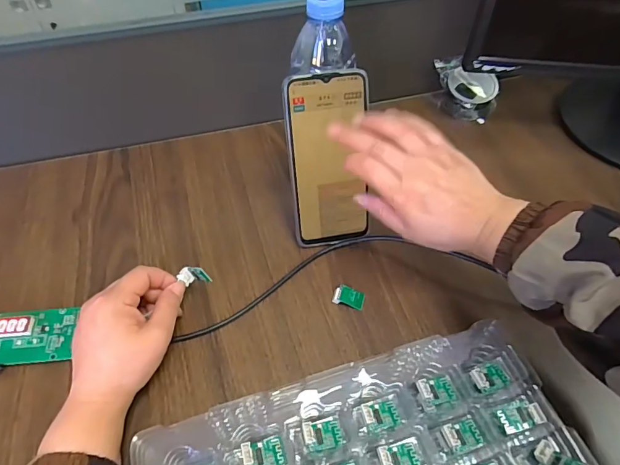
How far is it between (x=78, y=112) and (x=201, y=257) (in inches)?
15.08

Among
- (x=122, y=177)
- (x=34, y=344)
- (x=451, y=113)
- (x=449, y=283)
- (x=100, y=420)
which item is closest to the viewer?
(x=100, y=420)

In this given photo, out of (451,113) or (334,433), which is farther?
(451,113)

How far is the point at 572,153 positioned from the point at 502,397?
355 millimetres

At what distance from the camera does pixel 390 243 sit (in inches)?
17.16

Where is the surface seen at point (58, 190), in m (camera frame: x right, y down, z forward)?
(-0.281, -0.047, 0.462)

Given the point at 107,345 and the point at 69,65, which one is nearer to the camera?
the point at 107,345

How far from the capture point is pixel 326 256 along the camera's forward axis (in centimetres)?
42.4

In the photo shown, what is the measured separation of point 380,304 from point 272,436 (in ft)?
0.524

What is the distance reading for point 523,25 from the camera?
2.593ft

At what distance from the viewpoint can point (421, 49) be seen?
1.785 feet

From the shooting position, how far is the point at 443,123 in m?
0.570

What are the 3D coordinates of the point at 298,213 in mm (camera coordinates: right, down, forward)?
(-12, -18, 411)

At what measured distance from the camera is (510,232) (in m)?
0.307

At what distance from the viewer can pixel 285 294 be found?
0.397 m

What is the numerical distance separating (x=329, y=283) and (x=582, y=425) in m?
0.234

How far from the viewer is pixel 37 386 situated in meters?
0.332

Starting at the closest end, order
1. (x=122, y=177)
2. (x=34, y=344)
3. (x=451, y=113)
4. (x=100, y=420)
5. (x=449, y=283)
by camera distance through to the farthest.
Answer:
(x=100, y=420) → (x=34, y=344) → (x=449, y=283) → (x=122, y=177) → (x=451, y=113)

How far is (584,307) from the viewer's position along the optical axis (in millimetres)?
270

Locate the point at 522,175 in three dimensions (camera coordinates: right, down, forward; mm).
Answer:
(250, -67, 503)

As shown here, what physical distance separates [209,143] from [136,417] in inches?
12.75

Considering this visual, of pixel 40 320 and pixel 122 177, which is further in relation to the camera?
pixel 122 177

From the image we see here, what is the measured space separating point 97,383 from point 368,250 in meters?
0.264
